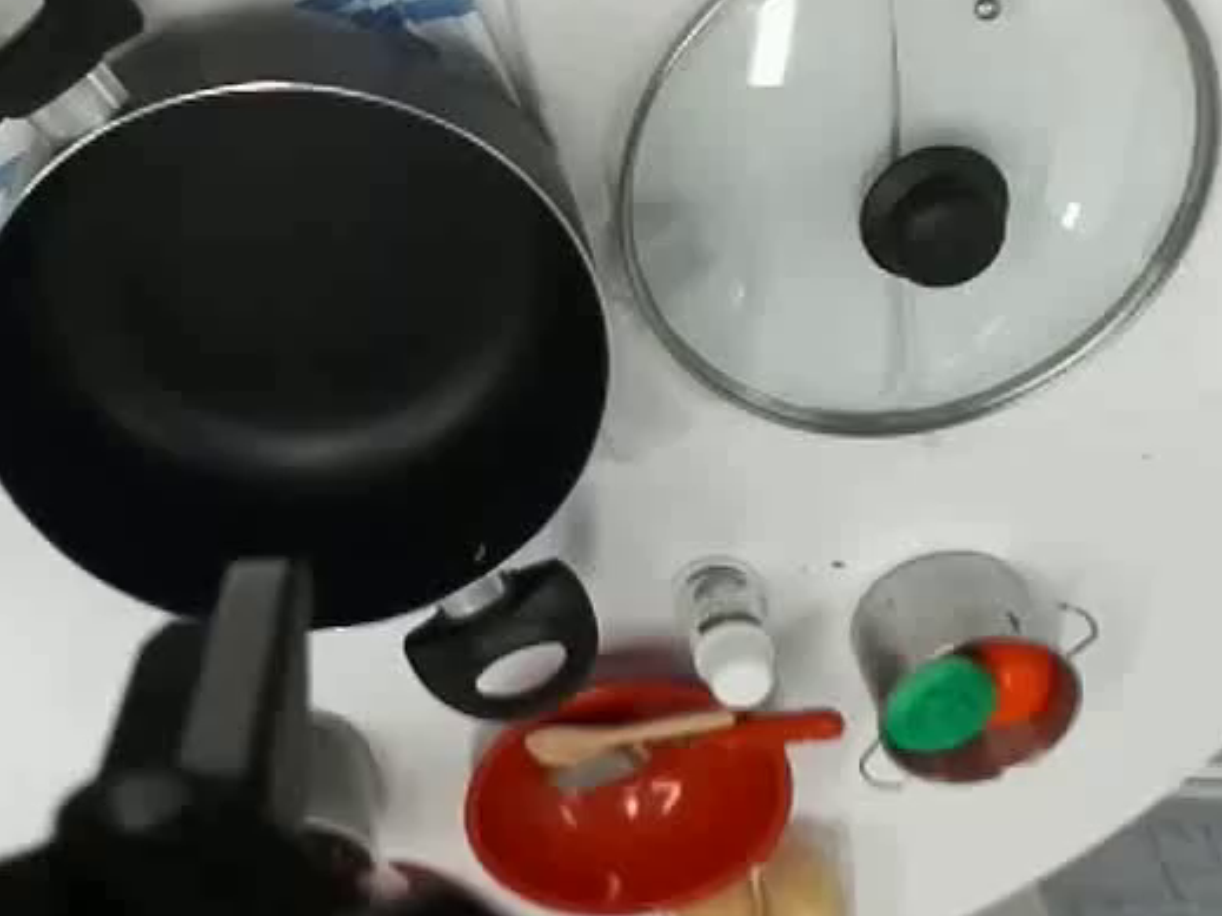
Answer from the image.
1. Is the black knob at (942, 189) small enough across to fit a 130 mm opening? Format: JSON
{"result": true}
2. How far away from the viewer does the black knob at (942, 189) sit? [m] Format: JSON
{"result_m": 0.695}
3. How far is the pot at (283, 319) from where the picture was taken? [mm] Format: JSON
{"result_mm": 760}
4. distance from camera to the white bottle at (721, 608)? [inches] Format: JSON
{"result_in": 32.9}
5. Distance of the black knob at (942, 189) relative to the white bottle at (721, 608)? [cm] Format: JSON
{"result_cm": 24.1}
